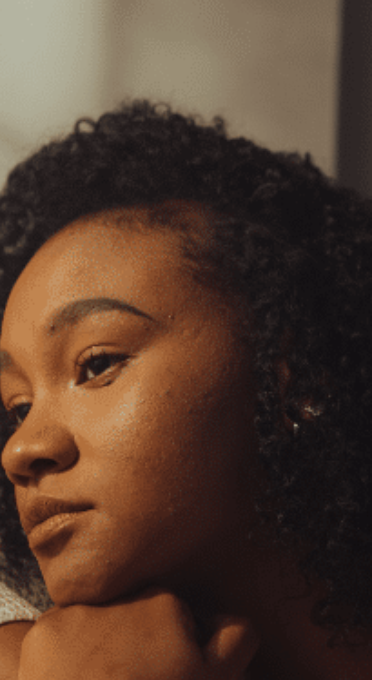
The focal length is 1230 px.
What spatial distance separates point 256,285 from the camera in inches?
29.3

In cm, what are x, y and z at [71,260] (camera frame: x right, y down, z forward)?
(-7, -5, 74)

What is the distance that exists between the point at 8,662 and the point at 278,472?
0.68 ft

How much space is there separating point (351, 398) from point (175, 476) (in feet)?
0.41

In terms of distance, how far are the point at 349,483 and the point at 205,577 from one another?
102 millimetres

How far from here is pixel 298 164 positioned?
85 cm

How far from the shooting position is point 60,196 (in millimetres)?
828

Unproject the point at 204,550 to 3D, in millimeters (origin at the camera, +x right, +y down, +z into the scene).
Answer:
(10, 120, 729)

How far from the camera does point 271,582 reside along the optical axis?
0.77 m

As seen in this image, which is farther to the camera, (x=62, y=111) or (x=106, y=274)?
(x=62, y=111)

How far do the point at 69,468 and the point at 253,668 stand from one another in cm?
21

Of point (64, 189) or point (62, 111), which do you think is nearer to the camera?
point (64, 189)

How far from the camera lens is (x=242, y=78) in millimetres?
1030

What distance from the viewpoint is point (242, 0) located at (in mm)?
1011

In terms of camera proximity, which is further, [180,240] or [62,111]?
[62,111]

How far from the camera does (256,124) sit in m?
1.04

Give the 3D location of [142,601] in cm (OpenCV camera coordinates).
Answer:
(-2, 15, 71)

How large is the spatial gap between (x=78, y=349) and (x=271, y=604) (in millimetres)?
202

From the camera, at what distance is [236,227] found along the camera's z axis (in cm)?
76

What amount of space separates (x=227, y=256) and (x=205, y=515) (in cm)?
15

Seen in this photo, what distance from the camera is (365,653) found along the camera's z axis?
784 mm
